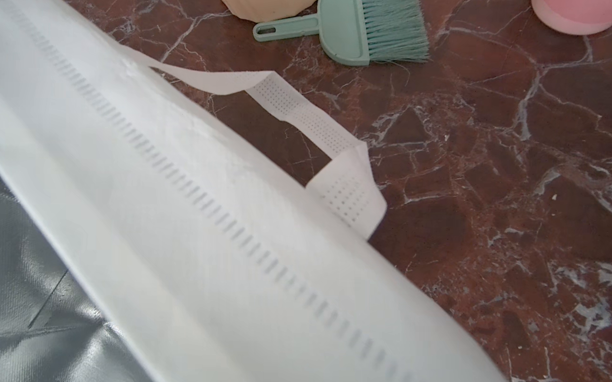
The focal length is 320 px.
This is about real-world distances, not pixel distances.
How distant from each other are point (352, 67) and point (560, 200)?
0.231 meters

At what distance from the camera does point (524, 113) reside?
34.7cm

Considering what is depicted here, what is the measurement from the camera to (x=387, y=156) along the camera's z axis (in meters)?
0.342

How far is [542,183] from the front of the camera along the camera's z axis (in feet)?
1.079

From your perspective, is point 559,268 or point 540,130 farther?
point 540,130

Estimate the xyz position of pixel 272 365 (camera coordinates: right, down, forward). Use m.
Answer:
(-0.007, 0.032, 0.065)

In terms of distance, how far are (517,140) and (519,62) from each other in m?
0.085

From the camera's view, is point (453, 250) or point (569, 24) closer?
point (453, 250)

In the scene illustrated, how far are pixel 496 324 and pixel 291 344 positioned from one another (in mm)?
295

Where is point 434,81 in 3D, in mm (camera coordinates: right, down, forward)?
(136, -112, 361)

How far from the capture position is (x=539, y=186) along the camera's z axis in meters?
0.328

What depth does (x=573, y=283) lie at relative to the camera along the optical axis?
1.006ft

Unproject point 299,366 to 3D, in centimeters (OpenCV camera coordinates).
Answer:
(-0.2, 3.2, 6.5)

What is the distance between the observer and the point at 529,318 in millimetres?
301

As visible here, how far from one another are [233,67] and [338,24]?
0.441 feet

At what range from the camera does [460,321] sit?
11.88 inches

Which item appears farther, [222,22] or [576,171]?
[222,22]

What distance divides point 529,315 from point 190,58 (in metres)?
0.430

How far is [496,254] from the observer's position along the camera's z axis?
1.033 feet

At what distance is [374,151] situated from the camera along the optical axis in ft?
1.131

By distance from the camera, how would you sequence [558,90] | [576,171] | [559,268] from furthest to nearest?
[558,90] → [576,171] → [559,268]

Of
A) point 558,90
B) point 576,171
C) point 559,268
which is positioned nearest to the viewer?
point 559,268

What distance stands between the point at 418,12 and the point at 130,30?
36.8cm
